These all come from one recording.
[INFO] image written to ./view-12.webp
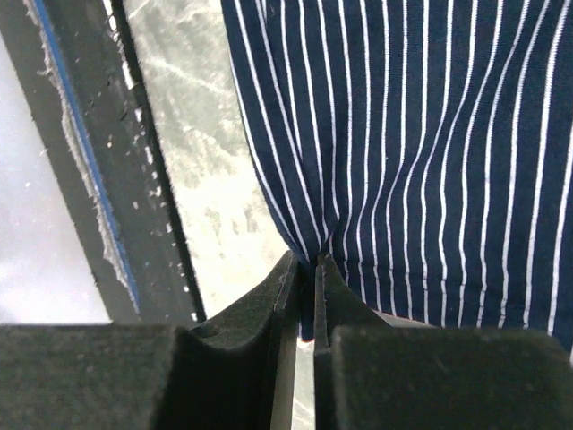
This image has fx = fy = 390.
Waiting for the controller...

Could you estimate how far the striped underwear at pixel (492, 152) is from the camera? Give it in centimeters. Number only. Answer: 11.1
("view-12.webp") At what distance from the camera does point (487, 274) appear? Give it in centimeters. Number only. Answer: 12.5
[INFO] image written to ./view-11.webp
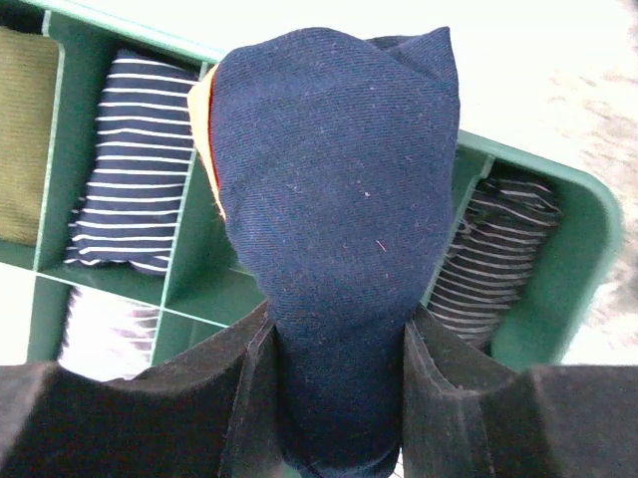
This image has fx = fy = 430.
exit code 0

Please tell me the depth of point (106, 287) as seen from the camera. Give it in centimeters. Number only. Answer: 21.7
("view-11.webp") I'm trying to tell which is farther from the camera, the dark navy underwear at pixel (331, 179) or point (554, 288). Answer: point (554, 288)
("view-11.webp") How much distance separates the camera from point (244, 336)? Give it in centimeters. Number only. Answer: 9.6
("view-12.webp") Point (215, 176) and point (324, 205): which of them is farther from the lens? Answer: point (215, 176)
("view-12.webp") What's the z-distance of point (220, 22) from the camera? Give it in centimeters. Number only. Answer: 15.6
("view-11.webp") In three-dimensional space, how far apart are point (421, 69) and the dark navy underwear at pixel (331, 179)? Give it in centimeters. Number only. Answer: 3.3
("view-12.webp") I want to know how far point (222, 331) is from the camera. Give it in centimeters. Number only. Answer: 7.7
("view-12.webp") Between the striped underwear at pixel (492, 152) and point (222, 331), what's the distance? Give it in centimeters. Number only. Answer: 9.1
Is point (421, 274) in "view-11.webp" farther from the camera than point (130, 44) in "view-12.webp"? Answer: no
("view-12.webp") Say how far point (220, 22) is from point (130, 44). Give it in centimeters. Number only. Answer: 6.4
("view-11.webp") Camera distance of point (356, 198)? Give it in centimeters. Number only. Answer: 9.2
